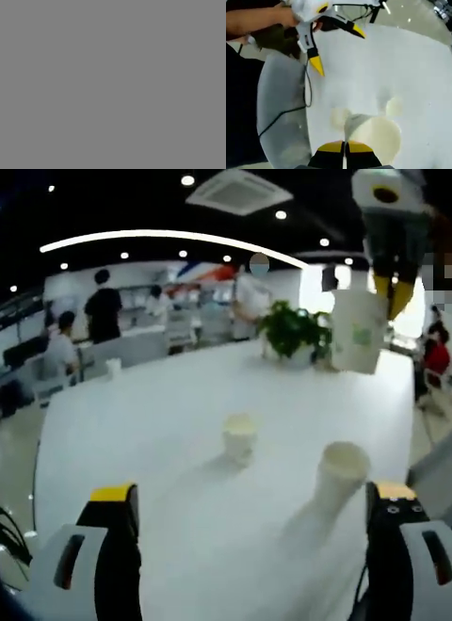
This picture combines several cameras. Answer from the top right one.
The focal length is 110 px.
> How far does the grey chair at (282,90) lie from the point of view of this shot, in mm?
334 millimeters
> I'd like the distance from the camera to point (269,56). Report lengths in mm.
283 millimeters
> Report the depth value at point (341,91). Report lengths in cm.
41.1 centimeters
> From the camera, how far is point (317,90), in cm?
41.0 centimeters
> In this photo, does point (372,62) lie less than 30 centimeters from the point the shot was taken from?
no
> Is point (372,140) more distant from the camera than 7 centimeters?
yes
